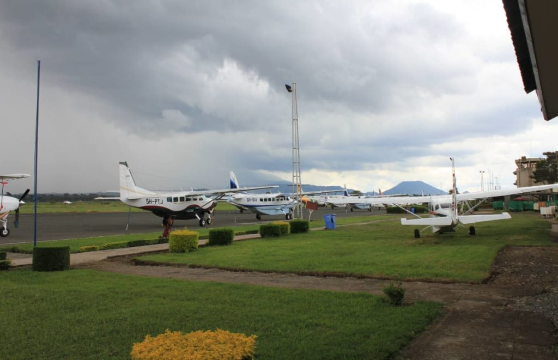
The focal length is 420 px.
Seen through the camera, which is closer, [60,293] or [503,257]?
[60,293]

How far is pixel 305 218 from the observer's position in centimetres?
4738

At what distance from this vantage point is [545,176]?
56.1 metres

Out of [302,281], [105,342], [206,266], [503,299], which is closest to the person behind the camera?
[105,342]

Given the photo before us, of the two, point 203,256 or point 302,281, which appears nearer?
point 302,281

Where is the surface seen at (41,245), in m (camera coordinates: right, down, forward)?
(-9.99, 2.75, 17.59)

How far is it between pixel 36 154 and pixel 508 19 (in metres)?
13.7

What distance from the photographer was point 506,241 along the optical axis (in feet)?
57.4

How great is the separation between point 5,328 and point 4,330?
0.11 m

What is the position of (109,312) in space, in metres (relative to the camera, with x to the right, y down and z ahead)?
(-2.81, 2.20, 6.94)

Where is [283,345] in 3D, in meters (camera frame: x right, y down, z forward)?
(0.06, 2.09, 5.27)

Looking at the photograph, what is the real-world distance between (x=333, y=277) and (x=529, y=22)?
794cm

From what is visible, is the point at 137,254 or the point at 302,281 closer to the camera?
the point at 302,281

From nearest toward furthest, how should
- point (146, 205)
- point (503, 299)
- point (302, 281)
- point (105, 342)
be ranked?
1. point (105, 342)
2. point (503, 299)
3. point (302, 281)
4. point (146, 205)

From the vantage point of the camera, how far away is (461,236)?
64.8ft

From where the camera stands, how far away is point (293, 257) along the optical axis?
44.5ft

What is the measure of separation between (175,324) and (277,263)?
252 inches

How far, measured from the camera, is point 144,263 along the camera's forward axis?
1327 centimetres

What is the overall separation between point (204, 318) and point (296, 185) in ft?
84.4

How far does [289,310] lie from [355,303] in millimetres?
1236

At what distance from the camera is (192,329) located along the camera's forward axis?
231 inches

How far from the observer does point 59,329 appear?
6047 millimetres

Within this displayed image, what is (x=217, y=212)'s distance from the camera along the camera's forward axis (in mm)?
67812
